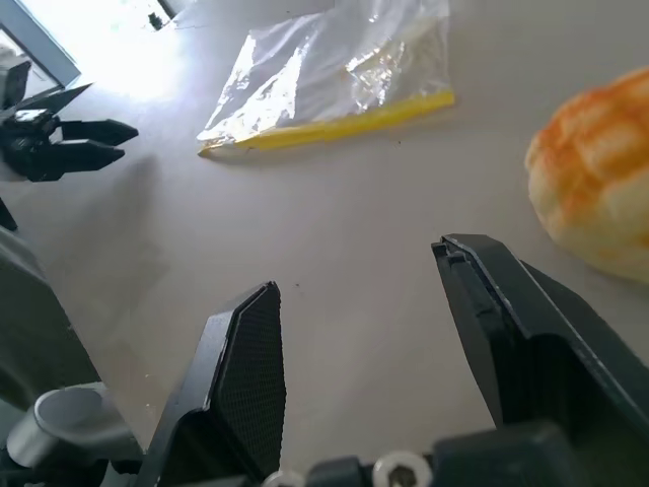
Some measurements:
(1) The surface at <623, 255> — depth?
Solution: 131 mm
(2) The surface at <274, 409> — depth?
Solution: 81 mm
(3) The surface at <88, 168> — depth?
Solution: 369 mm
